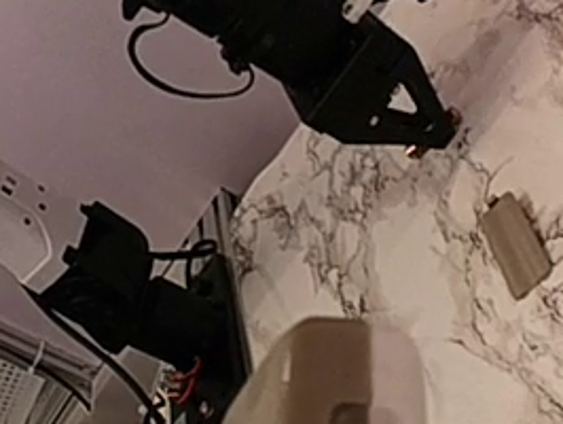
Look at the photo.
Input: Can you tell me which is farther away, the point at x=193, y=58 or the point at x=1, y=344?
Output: the point at x=1, y=344
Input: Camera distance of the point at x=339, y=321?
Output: approx. 7.4 cm
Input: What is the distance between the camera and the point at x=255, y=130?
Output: approx. 74.1 cm
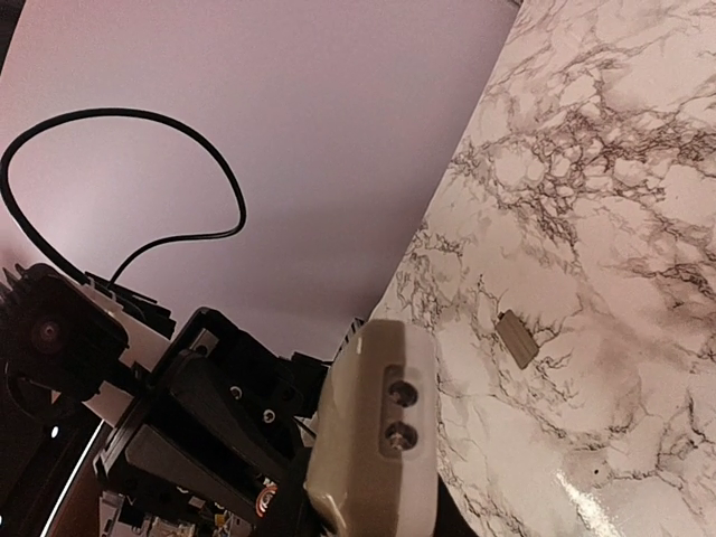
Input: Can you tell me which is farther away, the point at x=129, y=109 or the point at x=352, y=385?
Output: the point at x=129, y=109
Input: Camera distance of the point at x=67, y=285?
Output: approx. 10.7 cm
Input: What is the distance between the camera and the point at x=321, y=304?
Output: approx. 73.9 cm
